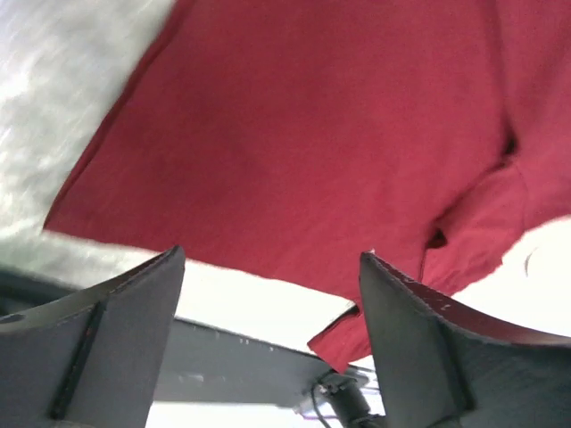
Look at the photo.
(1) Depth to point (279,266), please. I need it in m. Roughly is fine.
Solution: 0.32 m.
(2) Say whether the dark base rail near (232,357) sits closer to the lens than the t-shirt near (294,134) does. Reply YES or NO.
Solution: NO
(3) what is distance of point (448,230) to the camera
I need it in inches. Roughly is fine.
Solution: The camera is 15 in from point (448,230).
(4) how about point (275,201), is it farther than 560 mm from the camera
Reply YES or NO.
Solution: NO
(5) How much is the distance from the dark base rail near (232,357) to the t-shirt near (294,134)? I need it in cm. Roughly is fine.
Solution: Around 28 cm.
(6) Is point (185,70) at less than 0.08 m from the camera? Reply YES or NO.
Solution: NO
